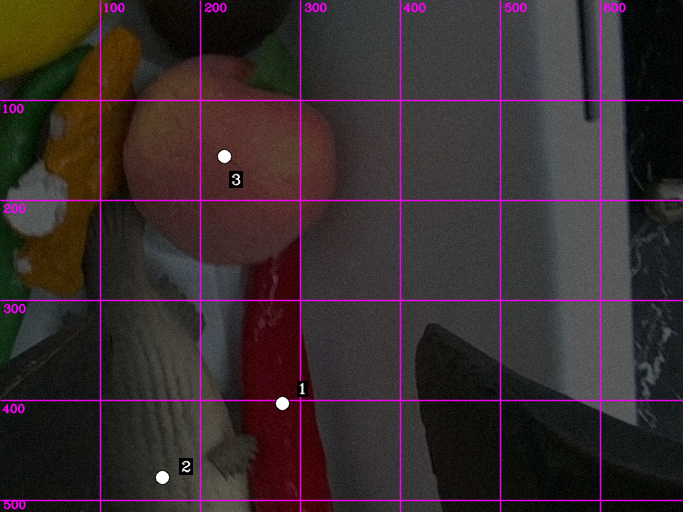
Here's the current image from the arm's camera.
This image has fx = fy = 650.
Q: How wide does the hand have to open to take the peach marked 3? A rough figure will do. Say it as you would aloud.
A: Seven centimetres
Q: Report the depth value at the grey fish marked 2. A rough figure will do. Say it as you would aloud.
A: Twenty-four centimetres
